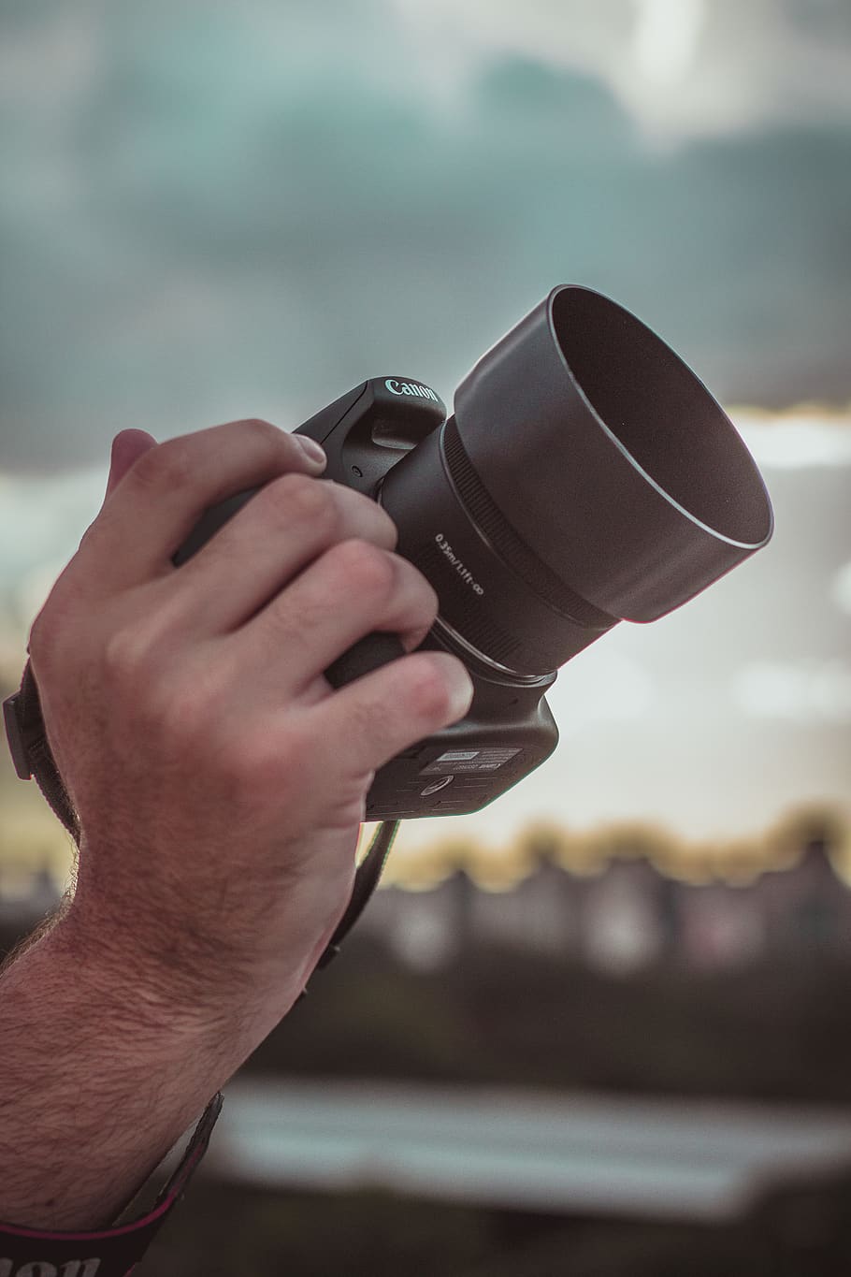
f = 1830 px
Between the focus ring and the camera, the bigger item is the camera.
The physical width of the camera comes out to 105 mm.
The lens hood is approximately 82 mm in width.
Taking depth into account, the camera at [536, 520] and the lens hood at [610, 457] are 33 mm apart.
